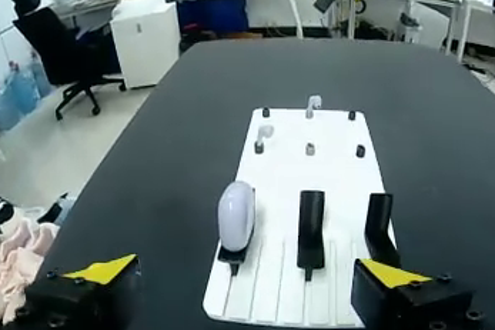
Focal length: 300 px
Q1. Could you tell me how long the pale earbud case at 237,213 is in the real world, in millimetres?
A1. About 56 mm.

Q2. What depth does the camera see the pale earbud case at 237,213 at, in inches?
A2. The depth is 8.7 in.

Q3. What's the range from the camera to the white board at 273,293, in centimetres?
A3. The camera is 21.7 cm from the white board at 273,293.

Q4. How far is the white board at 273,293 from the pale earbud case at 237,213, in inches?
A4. Around 2.8 in.

